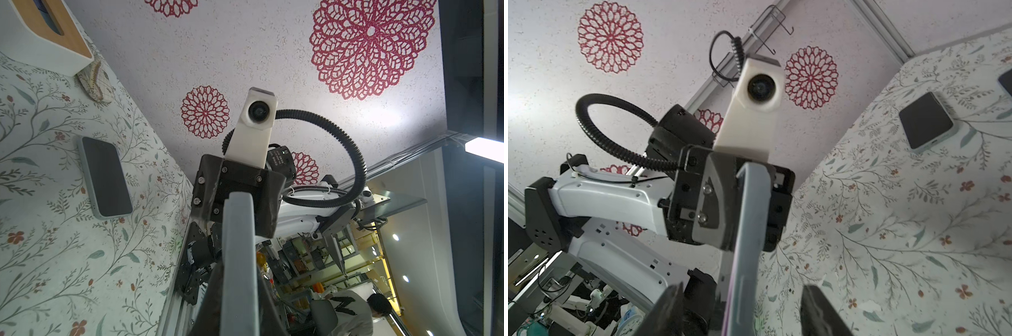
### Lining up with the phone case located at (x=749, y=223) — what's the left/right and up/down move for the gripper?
right: 0.004 m, up: 0.010 m

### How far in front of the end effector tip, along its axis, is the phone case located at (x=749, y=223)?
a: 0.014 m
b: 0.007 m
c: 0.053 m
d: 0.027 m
d

